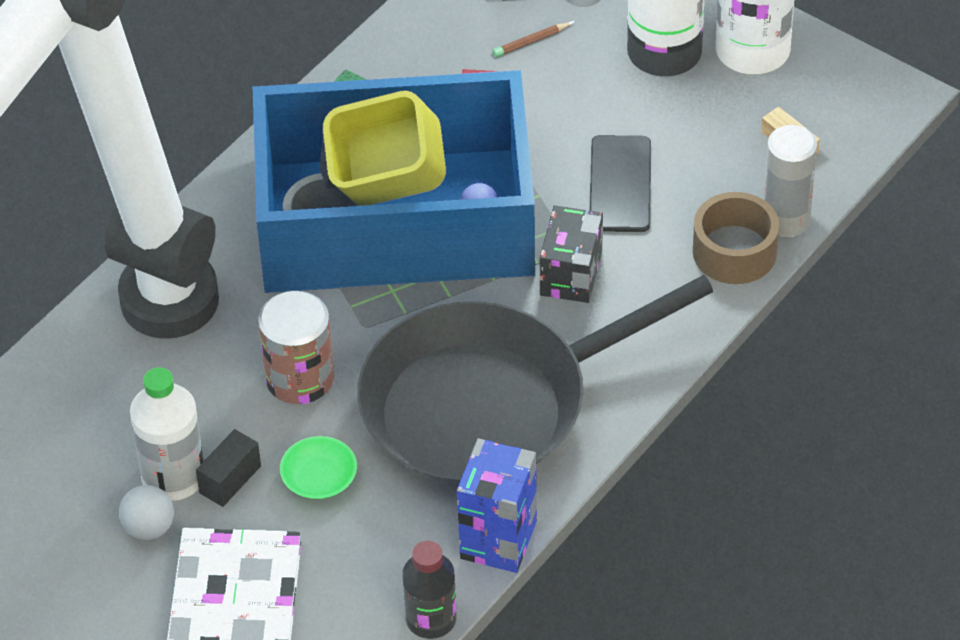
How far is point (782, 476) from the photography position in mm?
4139

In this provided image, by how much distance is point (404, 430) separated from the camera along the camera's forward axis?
11.162 feet

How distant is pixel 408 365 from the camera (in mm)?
3457

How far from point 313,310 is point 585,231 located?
1.070 ft

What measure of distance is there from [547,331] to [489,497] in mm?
295

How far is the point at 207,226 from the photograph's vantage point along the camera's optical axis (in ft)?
11.26

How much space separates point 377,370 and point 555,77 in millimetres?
496

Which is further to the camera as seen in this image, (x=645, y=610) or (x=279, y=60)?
(x=279, y=60)

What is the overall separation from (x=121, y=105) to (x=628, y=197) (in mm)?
677

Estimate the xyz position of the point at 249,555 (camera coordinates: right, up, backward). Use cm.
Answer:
(-23.7, -24.2, -328.6)

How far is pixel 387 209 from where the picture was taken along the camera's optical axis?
11.305 ft

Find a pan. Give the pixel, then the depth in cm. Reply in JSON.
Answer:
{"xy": [484, 380], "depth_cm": 344.3}

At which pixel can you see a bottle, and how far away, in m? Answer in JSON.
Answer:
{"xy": [429, 591], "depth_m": 3.176}

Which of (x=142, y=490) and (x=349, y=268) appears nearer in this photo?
(x=142, y=490)

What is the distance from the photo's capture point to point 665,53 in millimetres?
3696

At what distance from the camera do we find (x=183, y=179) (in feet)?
14.72

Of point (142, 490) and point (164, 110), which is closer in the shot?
point (142, 490)

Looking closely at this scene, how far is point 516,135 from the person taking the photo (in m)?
3.51

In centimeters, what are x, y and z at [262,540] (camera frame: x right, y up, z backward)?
(-22.4, -22.7, -329.8)
